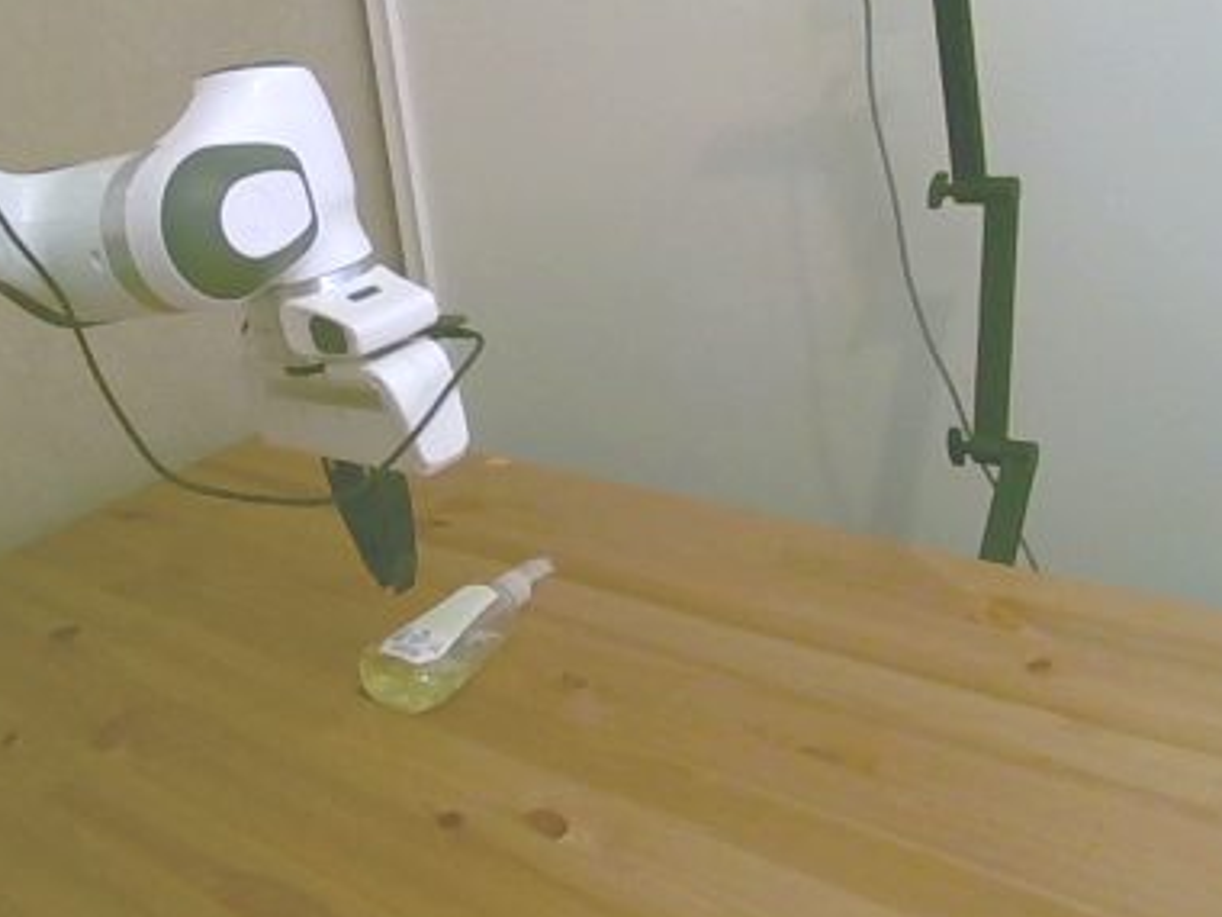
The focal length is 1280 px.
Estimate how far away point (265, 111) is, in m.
0.738
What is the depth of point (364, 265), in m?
0.783
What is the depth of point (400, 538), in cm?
82.8
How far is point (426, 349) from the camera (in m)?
0.753
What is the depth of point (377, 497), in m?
0.809
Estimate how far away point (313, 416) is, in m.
0.824
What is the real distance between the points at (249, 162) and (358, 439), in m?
0.195
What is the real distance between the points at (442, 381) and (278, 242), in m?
0.128
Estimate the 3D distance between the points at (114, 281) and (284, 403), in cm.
18.1
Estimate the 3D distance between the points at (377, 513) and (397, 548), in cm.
3.0
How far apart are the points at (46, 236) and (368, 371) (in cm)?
19.7
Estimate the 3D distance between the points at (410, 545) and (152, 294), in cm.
25.3
